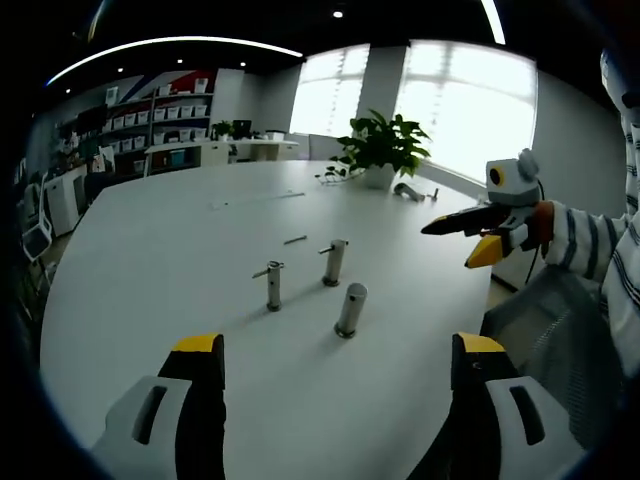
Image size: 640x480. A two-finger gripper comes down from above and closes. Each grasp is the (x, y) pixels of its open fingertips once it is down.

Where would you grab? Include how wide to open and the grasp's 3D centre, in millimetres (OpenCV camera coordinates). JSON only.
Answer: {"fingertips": [[333, 294], [369, 328]], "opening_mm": 58, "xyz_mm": [17, 69, 214]}

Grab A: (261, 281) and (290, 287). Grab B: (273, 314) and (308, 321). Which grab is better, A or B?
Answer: A

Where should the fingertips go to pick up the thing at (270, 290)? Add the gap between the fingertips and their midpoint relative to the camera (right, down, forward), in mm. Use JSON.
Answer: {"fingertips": [[258, 301], [282, 276]], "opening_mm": 51, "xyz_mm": [-71, 48, 226]}

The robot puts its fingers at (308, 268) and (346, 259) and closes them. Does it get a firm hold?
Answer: Yes

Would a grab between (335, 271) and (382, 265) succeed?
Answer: No

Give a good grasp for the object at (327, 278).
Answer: [[309, 257], [356, 265]]

